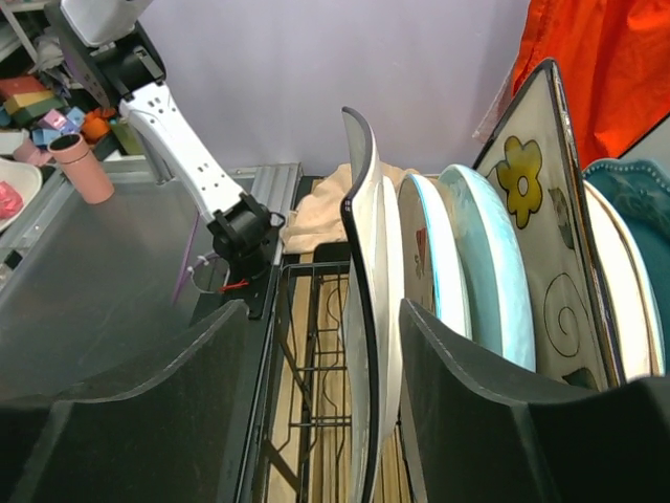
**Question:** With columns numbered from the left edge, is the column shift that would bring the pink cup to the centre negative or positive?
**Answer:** Positive.

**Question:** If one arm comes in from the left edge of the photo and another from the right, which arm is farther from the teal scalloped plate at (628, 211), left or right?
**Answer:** Left.

